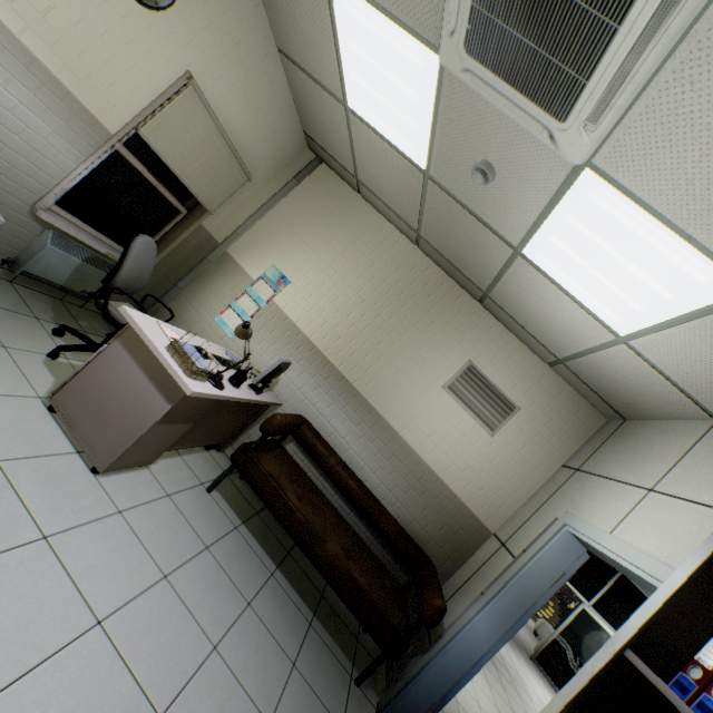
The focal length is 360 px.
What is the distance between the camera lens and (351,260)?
4340 millimetres

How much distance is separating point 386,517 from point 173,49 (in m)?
4.55

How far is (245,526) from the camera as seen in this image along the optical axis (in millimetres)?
3291

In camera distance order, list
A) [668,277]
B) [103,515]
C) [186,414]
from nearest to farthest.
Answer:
1. [668,277]
2. [103,515]
3. [186,414]

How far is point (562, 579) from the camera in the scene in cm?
283

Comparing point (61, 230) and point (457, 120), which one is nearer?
point (457, 120)

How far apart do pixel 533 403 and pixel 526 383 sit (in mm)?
223

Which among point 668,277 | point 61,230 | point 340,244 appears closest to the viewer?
point 668,277

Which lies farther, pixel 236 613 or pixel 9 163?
pixel 9 163

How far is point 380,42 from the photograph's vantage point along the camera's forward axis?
2.32 m

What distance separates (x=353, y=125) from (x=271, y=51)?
109cm

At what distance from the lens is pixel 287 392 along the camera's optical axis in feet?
13.6

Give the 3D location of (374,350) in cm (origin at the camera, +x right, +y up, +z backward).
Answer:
(21, 7, -412)

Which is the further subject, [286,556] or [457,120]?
[286,556]

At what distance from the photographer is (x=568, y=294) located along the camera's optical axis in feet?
8.99

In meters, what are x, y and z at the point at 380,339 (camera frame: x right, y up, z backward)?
(0.28, 0.20, -4.14)

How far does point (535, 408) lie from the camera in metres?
3.84

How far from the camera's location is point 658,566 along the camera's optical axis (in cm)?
190

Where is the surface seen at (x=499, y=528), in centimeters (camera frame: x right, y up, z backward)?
(147, -176, -365)

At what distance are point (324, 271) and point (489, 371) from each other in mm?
2255

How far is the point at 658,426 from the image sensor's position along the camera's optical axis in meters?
2.94

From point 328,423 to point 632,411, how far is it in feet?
9.67

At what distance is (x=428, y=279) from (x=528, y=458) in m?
2.25
